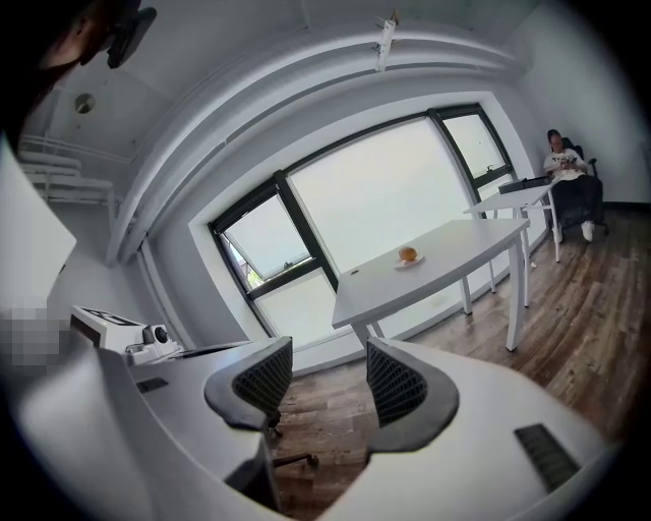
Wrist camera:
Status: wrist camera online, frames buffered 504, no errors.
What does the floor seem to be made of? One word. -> Wood
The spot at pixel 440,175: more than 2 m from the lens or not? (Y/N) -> N
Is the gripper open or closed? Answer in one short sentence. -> The gripper is open.
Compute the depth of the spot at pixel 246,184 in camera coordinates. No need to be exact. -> Measured from the camera, the spot at pixel 246,184 is 1.2 m away.
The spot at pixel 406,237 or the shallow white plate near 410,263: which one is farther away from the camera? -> Measured from the camera, the farther of the spot at pixel 406,237 and the shallow white plate near 410,263 is the spot at pixel 406,237.
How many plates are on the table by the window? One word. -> One
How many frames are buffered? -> 504 frames
